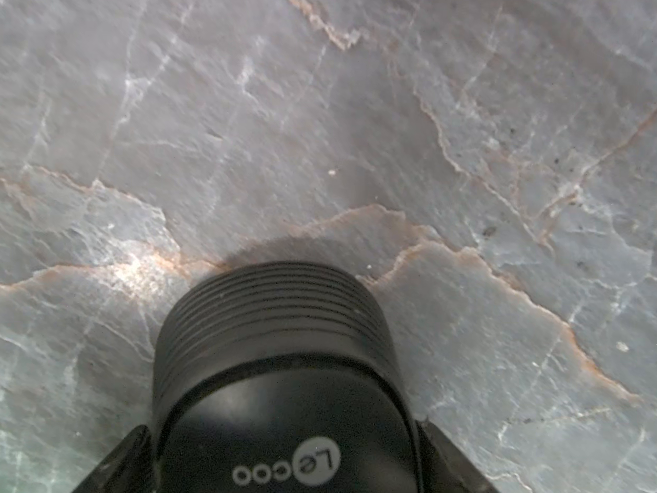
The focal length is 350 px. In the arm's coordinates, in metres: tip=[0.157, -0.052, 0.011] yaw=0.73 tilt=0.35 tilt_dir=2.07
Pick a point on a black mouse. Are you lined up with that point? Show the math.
Black mouse: pixel (285, 429)
Where the gripper would land: (282, 452)
Gap right in the picture: about -0.002 m
Gap up in the picture: about 0.023 m
Picture right, in the arm's axes = (cos(yaw), sin(yaw)) = (cos(0.73), sin(0.73)) = (0.745, 0.667)
Picture up, in the arm's axes = (-sin(yaw), cos(yaw)) = (-0.667, 0.745)
Move = gap right * picture right + gap up * picture up = -0.002 * (0.745, 0.667) + 0.023 * (-0.667, 0.745) = (-0.017, 0.016) m
Goal = tip + move = (0.157, -0.052) + (-0.017, 0.016) = (0.140, -0.036) m
Length of the move = sqrt((-0.017)^2 + 0.016^2) = 0.023 m
Lined up (within 0.02 m)? 0.023 >= 0.02, so no
